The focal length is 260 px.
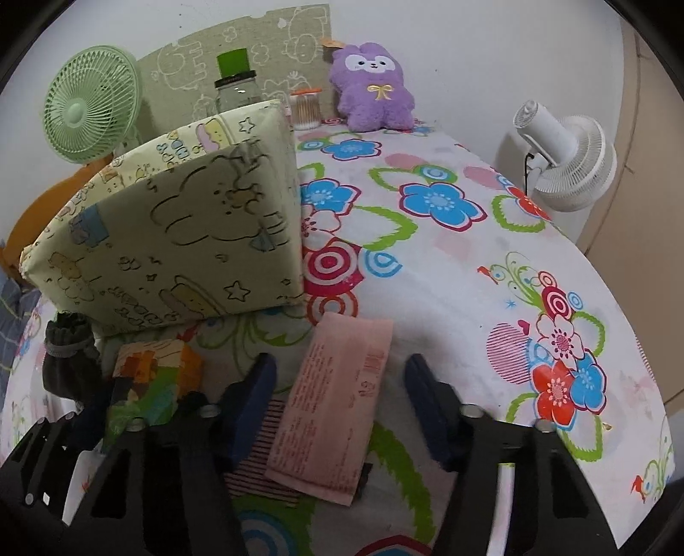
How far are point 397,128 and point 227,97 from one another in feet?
0.953

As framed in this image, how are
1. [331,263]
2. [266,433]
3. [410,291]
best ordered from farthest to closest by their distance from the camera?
1. [331,263]
2. [410,291]
3. [266,433]

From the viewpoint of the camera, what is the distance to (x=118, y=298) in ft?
0.388

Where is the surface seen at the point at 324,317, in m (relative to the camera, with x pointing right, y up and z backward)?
(-0.009, -0.013, -0.144)

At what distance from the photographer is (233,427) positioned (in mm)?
69

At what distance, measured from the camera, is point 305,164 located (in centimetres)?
29.5

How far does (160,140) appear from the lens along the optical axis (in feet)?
0.565

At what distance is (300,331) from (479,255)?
135mm

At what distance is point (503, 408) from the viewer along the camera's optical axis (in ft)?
0.336

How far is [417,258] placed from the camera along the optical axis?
172 mm

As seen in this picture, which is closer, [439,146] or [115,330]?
[115,330]

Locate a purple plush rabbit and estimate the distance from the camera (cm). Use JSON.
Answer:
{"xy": [374, 88], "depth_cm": 33.8}

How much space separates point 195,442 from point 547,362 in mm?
168

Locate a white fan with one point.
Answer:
(564, 158)

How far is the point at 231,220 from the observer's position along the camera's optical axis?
0.332 ft

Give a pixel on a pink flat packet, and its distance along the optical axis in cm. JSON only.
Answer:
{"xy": [338, 402], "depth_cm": 10.7}

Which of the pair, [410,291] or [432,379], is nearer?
[432,379]

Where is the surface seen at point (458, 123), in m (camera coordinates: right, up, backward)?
(0.295, 0.422, -0.506)

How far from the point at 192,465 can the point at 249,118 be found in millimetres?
239

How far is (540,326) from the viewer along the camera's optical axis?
0.419 ft

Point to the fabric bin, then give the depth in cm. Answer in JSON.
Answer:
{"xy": [171, 240], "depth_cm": 10.1}
